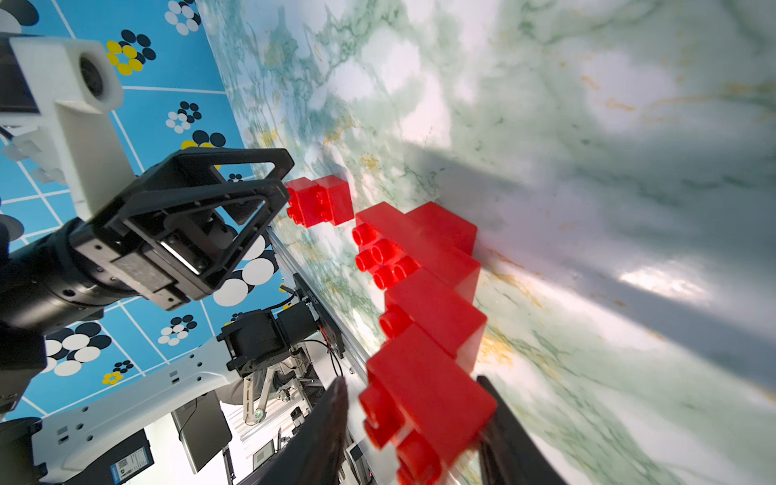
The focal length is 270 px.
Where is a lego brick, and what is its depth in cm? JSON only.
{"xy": [429, 410], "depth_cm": 6.8}
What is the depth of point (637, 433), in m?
0.101
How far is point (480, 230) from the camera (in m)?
0.124
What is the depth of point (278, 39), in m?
0.218
